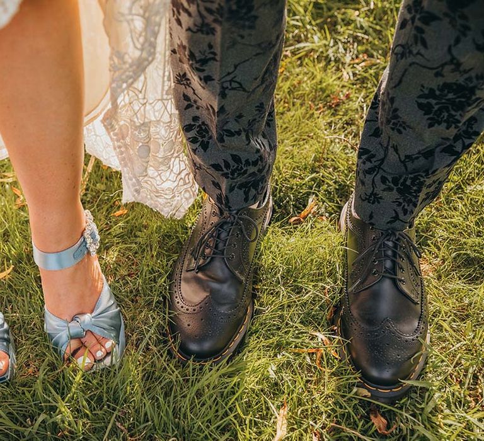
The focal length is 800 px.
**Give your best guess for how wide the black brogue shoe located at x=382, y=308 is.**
Around 0.11 m, I'd say.

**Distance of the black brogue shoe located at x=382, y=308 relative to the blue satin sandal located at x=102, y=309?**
Roughly 0.34 m.

